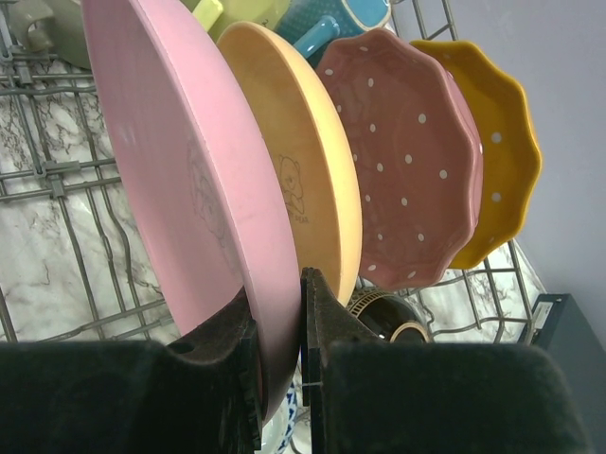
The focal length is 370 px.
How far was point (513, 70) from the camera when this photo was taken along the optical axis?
0.41 meters

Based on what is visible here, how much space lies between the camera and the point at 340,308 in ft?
0.33

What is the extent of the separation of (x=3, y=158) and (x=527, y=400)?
331 mm

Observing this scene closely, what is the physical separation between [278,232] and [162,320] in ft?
0.77

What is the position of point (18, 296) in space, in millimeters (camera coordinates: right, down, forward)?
(-199, 46, 253)

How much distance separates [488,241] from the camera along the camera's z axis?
0.940 ft

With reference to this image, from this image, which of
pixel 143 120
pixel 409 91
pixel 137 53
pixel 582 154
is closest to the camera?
pixel 137 53

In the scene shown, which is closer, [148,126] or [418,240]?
[148,126]

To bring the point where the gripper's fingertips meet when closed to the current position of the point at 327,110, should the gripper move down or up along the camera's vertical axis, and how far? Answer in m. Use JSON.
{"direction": "up", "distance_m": 0.073}

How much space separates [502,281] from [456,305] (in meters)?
0.10

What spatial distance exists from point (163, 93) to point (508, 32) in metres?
0.38

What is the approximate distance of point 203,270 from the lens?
223 mm

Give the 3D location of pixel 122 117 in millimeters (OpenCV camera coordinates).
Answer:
(-106, -65, 212)

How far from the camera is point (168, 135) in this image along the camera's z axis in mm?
198

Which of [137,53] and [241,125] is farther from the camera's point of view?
[137,53]

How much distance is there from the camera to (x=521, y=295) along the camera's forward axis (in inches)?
21.44

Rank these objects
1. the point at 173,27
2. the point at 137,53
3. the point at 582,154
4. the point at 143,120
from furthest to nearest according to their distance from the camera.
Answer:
the point at 582,154, the point at 143,120, the point at 137,53, the point at 173,27

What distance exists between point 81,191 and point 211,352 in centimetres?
26.4

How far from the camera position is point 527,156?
24.9 cm

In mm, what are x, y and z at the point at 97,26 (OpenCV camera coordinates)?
(-96, -94, 169)

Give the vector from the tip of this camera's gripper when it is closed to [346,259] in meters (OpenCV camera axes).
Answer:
(0.024, -0.006, 0.022)

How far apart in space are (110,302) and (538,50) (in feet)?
1.55

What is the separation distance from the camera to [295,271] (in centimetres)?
10.6

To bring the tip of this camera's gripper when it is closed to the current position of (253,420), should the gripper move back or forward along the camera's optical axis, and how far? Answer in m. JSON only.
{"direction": "back", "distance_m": 0.074}

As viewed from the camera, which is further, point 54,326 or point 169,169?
point 54,326

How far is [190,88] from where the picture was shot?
0.08 meters

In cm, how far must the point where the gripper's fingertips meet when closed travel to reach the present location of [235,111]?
7.6
